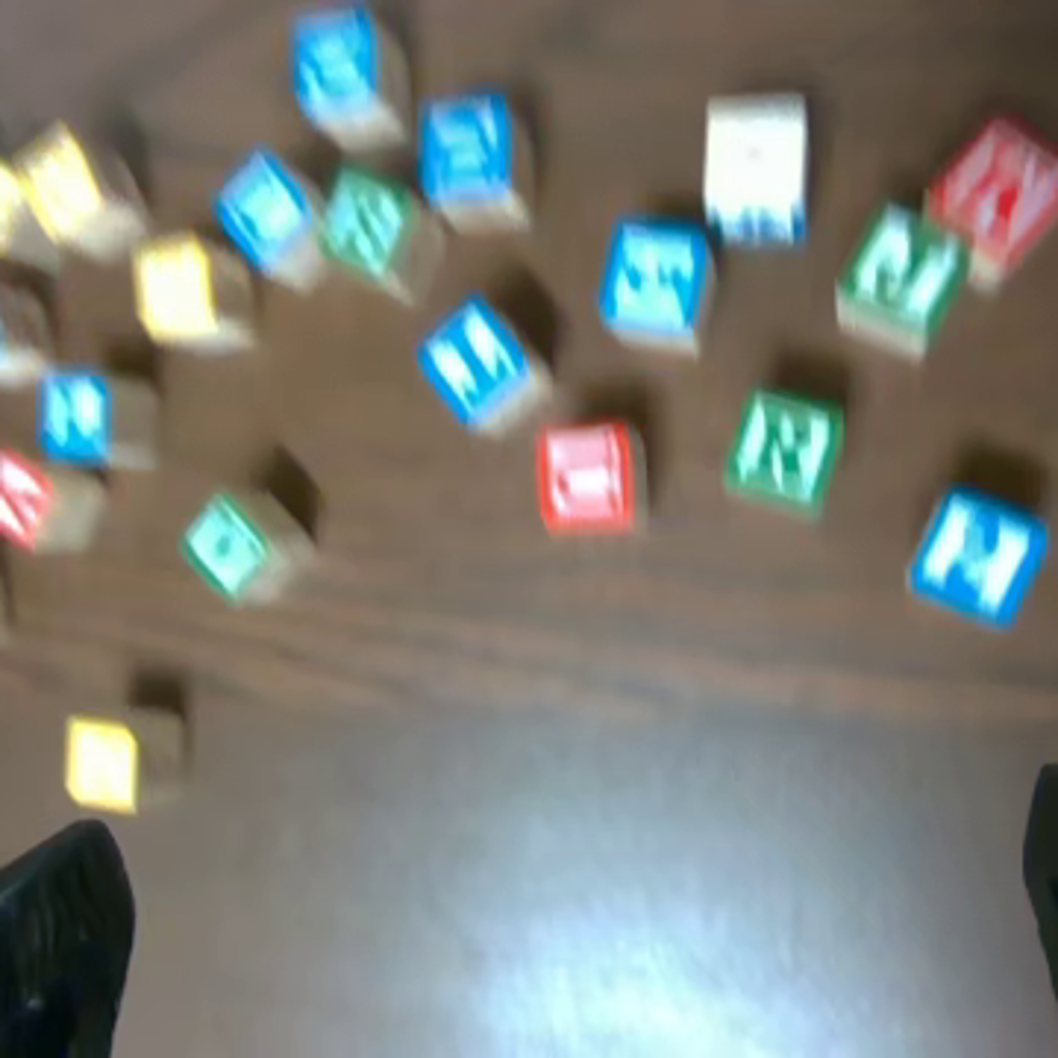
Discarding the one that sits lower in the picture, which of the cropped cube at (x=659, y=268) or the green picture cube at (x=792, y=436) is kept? the cropped cube
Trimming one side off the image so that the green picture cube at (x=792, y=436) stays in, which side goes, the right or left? left
